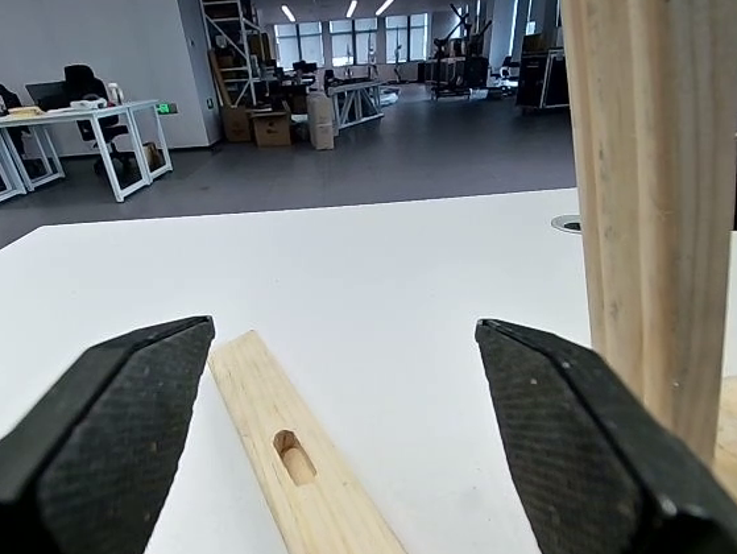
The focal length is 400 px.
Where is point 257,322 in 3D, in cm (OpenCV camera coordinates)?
(-8.9, 3.7, 31.5)

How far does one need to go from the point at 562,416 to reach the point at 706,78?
0.08 meters

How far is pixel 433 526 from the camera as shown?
16.5cm

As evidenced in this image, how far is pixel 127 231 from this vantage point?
506mm

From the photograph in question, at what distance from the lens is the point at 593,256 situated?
0.421 ft

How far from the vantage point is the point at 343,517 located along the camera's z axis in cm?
14.7

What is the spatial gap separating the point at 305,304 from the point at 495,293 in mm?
162

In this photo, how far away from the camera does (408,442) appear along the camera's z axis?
206mm

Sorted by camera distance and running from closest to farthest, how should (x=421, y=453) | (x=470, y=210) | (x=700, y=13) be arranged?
1. (x=700, y=13)
2. (x=421, y=453)
3. (x=470, y=210)

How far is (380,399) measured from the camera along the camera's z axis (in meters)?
0.24

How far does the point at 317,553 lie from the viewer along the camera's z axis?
0.446 feet

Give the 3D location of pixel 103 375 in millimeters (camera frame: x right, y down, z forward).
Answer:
(-42, 16, 62)

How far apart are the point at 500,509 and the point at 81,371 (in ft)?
0.57

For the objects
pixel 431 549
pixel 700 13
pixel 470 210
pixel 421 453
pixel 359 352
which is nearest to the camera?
pixel 700 13

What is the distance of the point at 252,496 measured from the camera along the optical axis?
7.06 inches

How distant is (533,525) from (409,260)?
0.34m

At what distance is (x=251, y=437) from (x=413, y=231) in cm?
33.2

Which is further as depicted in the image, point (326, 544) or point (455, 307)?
point (455, 307)

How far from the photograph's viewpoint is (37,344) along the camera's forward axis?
0.970 ft

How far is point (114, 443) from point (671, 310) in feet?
0.42

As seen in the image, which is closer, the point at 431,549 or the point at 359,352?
the point at 431,549

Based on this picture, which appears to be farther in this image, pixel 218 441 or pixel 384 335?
pixel 384 335

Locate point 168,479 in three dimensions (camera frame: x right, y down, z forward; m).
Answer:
(-0.039, 0.039, 0.073)
